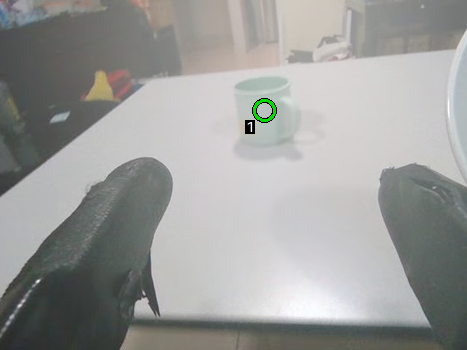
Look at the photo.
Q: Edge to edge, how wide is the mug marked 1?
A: Roughly 8.1 cm.
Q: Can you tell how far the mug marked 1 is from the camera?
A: About 42.3 cm.
